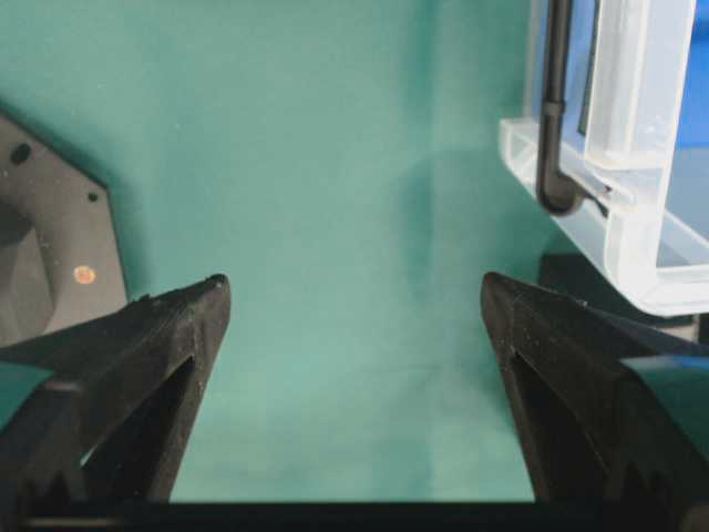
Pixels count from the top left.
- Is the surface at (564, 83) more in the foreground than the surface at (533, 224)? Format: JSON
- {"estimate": true}
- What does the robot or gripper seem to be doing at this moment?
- Hovering with open jaws, holding nothing visible
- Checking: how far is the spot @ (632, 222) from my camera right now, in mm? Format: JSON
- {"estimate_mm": 249}
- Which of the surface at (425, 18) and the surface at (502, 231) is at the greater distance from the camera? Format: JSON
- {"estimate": "surface at (502, 231)"}
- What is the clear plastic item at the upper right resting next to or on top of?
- A black object beneath its lower corner
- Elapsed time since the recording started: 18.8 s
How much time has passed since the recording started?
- 18.8 seconds have passed since the recording started.
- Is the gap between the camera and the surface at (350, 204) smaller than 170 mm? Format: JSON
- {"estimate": false}
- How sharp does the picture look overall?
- It looks rather soft and slightly blurry, especially on the gripper's jaws.
